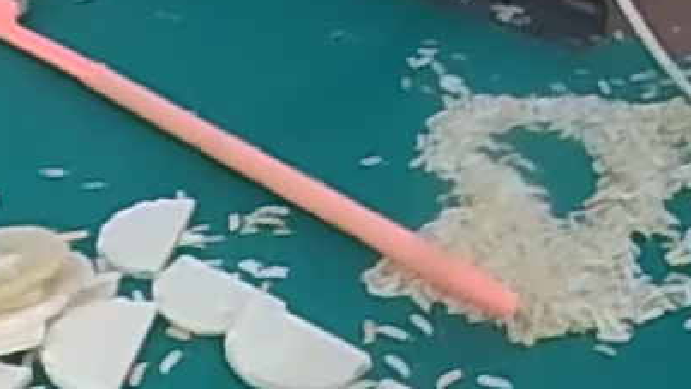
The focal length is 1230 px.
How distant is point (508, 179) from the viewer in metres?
0.703

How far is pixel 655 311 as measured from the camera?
603 mm

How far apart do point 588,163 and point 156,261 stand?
0.260m

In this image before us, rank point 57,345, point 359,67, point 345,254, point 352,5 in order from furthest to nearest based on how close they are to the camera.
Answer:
point 352,5
point 359,67
point 345,254
point 57,345

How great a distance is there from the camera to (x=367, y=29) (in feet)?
2.902

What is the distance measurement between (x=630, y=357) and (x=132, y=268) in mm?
253

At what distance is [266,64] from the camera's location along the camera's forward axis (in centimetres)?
84.2

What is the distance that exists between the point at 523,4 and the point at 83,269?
43.0cm

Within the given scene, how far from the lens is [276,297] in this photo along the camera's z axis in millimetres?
609

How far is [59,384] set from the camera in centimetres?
55.6

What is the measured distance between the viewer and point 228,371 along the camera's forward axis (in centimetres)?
56.8

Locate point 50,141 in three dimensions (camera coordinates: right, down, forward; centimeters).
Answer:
(-18.1, -3.3, 75.0)

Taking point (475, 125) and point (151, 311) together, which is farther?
point (475, 125)

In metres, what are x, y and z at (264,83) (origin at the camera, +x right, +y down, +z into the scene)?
(-0.054, -0.075, 0.817)

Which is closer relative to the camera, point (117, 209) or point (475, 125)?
point (117, 209)

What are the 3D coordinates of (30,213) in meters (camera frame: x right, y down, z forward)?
(-0.178, 0.011, 0.691)

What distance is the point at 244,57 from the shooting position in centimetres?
85.1

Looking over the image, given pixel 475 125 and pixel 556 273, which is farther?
pixel 475 125

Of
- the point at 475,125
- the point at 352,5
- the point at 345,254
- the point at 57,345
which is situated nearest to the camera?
the point at 57,345

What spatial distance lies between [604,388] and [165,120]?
0.326 m

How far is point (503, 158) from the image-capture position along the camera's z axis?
72.7cm

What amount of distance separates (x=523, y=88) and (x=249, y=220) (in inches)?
9.30

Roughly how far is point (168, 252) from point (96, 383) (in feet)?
0.360
